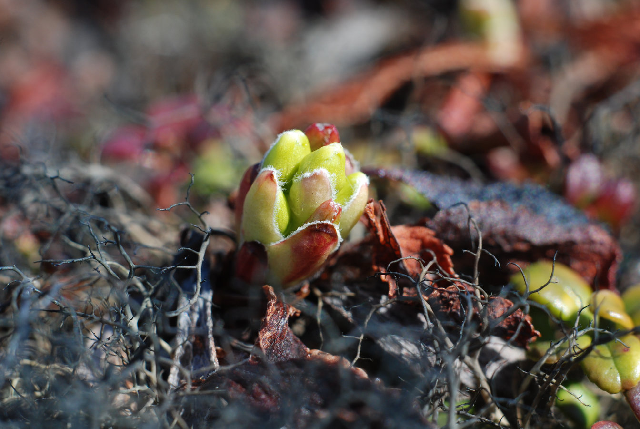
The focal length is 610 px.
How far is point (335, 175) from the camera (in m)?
0.049
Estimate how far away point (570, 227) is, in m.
0.059
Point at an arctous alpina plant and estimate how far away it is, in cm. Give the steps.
Location: (297, 207)
Opposite edges: (257, 282), (335, 130)
Size in the image = sqrt((335 - 257)^2 + (282 - 130)^2) = 171 px
Actual size: about 1.4 cm
Distance from the camera = focal length * actual size / size in the image = 610 * 1.4 / 171 = 5.0 cm
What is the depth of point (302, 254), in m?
0.049
